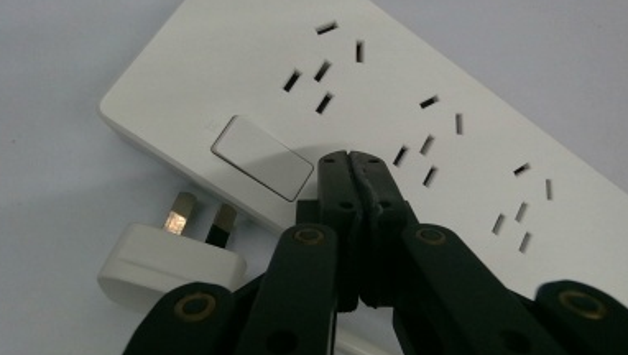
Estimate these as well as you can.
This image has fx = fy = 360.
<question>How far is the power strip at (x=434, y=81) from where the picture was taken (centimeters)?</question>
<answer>About 12.8 centimeters</answer>
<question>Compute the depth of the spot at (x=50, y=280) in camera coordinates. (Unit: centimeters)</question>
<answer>About 11.7 centimeters</answer>
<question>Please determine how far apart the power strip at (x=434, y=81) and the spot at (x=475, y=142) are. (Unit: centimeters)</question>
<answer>About 2.7 centimeters</answer>
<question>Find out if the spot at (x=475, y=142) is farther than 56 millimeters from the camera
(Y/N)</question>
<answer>Y</answer>
